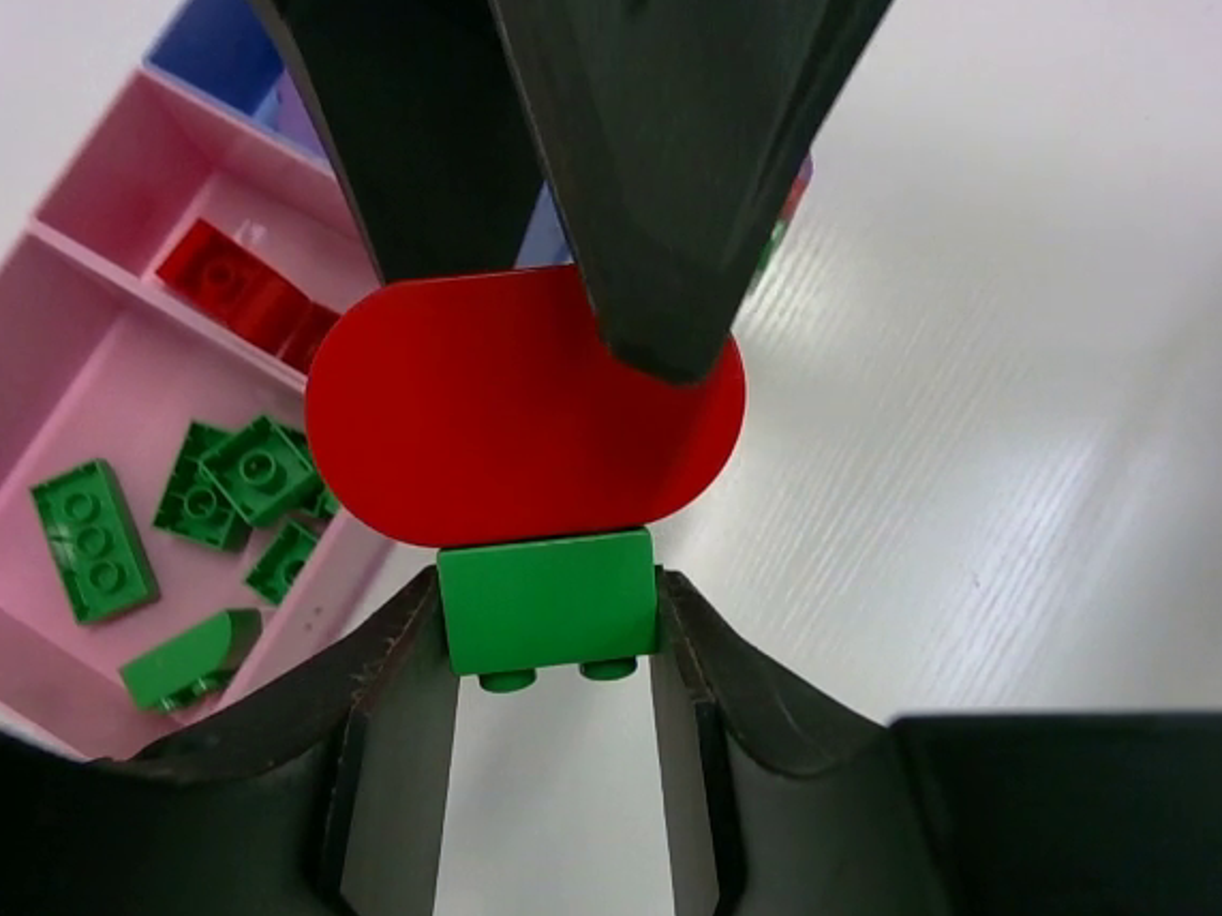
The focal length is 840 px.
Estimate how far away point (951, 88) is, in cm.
38.9
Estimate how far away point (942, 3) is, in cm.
39.7
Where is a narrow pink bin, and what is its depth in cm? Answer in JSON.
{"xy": [75, 364], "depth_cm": 36.6}
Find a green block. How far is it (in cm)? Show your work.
Position in the image: (80, 504)
Endpoints: (54, 557), (134, 526)
Size in pixels = √((134 − 54)² + (557 − 526)²) = 86 px
Real size ≈ 3.6 cm
Depth = focal length × real size / size in pixels = 840 × 3.6 / 86 = 35.2 cm
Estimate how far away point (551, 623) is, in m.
0.128
